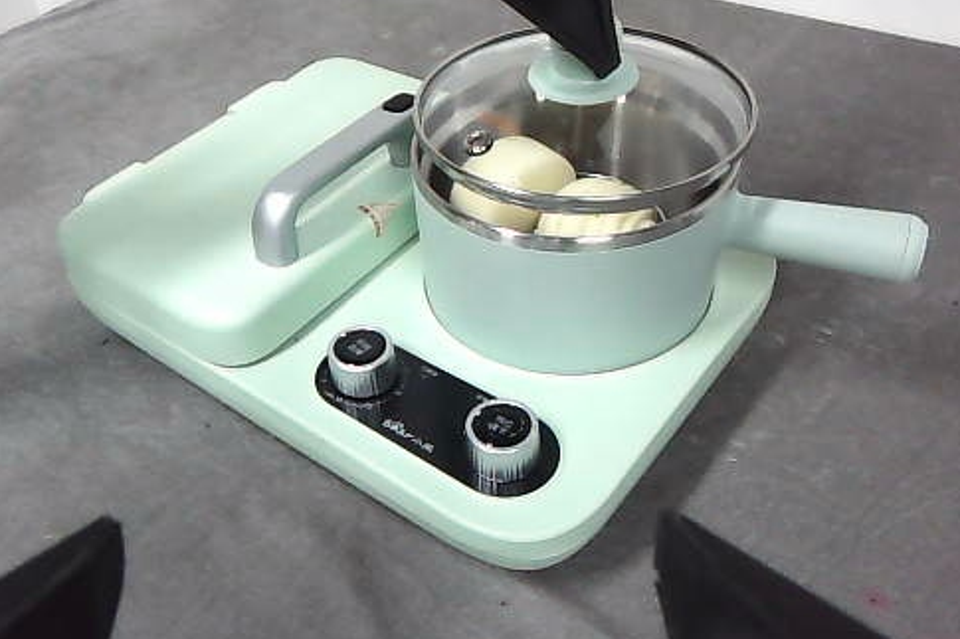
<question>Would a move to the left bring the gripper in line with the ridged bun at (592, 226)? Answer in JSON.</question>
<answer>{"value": false}</answer>
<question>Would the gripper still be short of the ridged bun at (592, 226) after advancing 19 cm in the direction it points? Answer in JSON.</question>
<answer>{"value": true}</answer>
